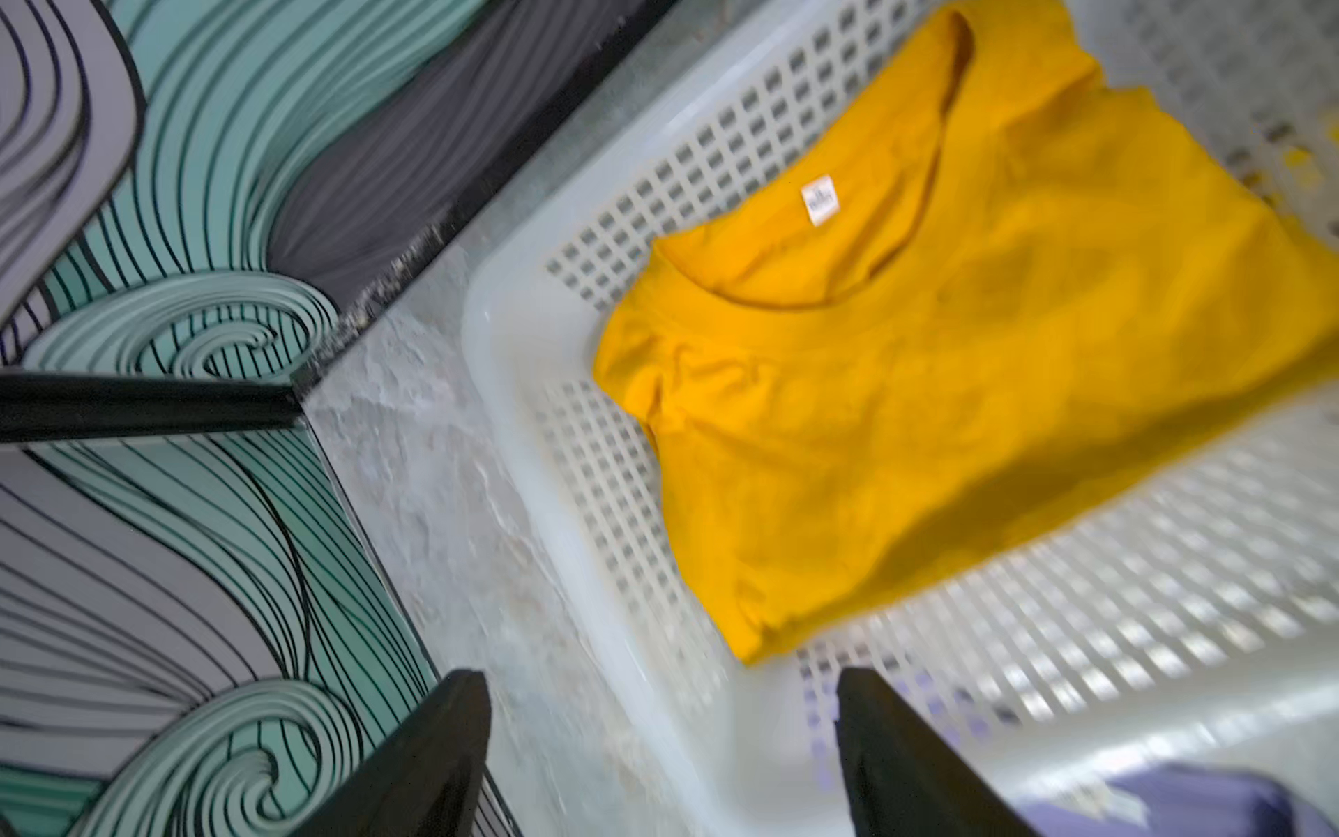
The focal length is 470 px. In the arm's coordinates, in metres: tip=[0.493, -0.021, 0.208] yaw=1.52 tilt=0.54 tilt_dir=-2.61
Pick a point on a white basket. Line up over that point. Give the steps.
White basket: at (1141, 640)
Going straight down, the gripper lands at: (759, 513)
Error right in the image ≈ 0.134 m
Error up in the image ≈ -0.022 m
Image right, in the arm's axes = (cos(yaw), sin(yaw)) = (cos(1.52), sin(1.52)) = (0.051, 0.999)
Image up, in the arm's axes = (-sin(yaw), cos(yaw)) = (-0.999, 0.051)
Move = error right × image right + error up × image up = 0.134 × (0.051, 0.999) + (-0.022) × (-0.999, 0.051) = (0.029, 0.133) m
New position = tip + move = (0.493, -0.021) + (0.029, 0.133) = (0.522, 0.112) m
Distance to move = √(0.029² + 0.133²) = 0.136 m
Lined up to begin with (within 0.02 m)? 0.136 ≥ 0.02, so no
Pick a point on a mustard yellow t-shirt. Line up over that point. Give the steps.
Mustard yellow t-shirt: at (899, 379)
Going straight down, the gripper lands at: (759, 513)
Error right in the image ≈ 0.068 m
Error up in the image ≈ 0.066 m
Image right, in the arm's axes = (cos(yaw), sin(yaw)) = (cos(1.52), sin(1.52)) = (0.051, 0.999)
Image up, in the arm's axes = (-sin(yaw), cos(yaw)) = (-0.999, 0.051)
Move = error right × image right + error up × image up = 0.068 × (0.051, 0.999) + 0.066 × (-0.999, 0.051) = (-0.062, 0.071) m
New position = tip + move = (0.493, -0.021) + (-0.062, 0.071) = (0.431, 0.050) m
Distance to move = √((-0.062)² + 0.071²) = 0.094 m
Lined up to begin with (within 0.02 m)? 0.094 ≥ 0.02, so no
